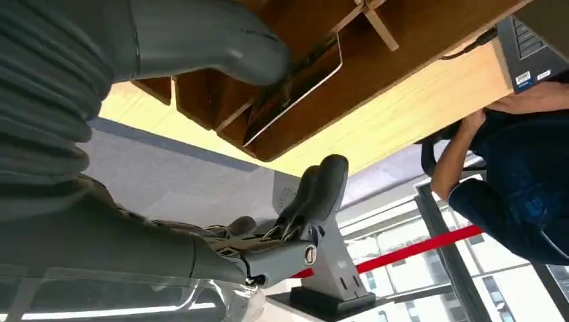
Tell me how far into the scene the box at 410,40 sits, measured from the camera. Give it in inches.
Around 5.1 inches.
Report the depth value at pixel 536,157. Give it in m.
I'd say 0.608 metres.
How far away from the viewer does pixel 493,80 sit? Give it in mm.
393 millimetres.
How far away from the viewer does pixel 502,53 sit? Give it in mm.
Depth: 327 millimetres.
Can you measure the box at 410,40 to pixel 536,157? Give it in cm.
Best guess: 67.6 centimetres.
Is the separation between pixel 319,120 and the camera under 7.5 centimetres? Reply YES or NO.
NO
